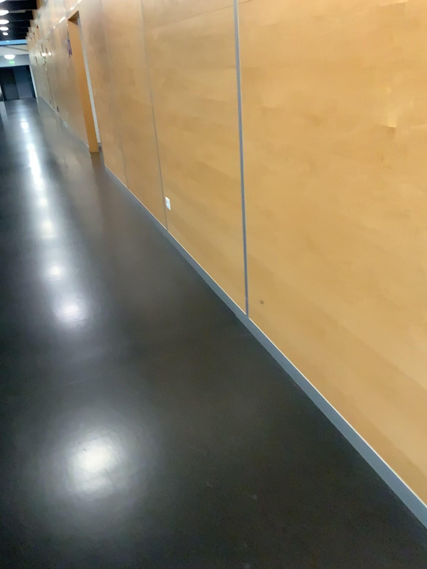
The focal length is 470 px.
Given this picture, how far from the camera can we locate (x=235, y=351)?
244cm

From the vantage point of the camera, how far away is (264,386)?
2.16 meters

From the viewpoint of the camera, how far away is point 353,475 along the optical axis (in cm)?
168

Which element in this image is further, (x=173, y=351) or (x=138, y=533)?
(x=173, y=351)

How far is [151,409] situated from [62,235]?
2.65 meters

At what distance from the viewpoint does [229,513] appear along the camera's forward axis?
1571 mm

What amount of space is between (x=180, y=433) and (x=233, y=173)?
4.13ft

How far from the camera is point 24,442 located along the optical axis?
1935 millimetres

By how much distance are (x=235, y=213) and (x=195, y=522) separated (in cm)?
146

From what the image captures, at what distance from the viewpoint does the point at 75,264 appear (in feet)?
11.9

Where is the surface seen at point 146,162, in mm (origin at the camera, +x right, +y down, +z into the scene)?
(-569, -1004, 4078)

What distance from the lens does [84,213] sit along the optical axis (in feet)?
16.0

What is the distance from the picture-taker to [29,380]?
91.0 inches

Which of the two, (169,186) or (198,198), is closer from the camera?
(198,198)

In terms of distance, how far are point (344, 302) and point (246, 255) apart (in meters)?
0.86

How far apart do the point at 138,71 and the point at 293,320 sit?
2664 mm

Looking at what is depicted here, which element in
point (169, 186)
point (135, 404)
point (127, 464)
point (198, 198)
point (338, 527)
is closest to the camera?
point (338, 527)

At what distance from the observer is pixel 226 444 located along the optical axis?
1.85 meters

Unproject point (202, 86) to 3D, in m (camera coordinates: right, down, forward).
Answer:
(-0.05, -1.02, 2.52)

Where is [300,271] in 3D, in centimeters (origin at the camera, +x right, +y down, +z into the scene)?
(36, -3, 193)

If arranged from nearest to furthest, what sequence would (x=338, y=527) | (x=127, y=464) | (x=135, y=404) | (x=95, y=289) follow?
(x=338, y=527)
(x=127, y=464)
(x=135, y=404)
(x=95, y=289)

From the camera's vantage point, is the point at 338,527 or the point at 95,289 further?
the point at 95,289

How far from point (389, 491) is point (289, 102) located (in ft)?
4.61
